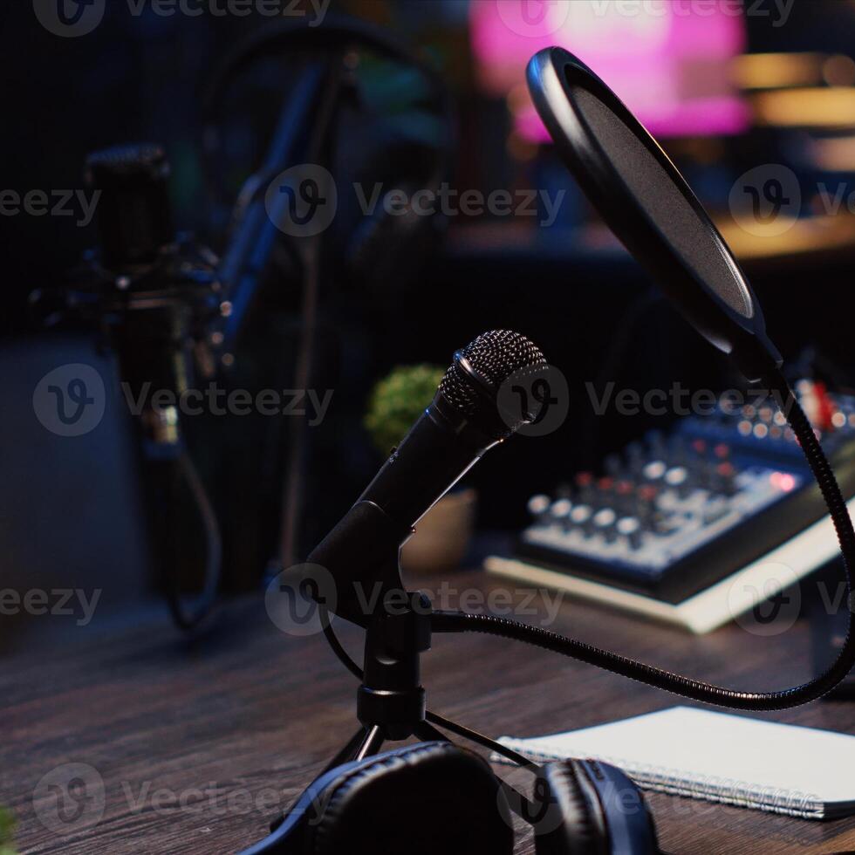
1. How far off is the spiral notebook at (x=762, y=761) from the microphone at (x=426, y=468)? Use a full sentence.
The spiral notebook at (x=762, y=761) lies at a distance from the microphone at (x=426, y=468) of about 9.1 inches.
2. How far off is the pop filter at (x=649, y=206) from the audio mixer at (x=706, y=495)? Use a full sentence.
The pop filter at (x=649, y=206) lies at a distance from the audio mixer at (x=706, y=495) of about 19.7 inches.
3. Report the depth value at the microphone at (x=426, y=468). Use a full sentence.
Measured from the camera, the microphone at (x=426, y=468) is 36.6 inches away.
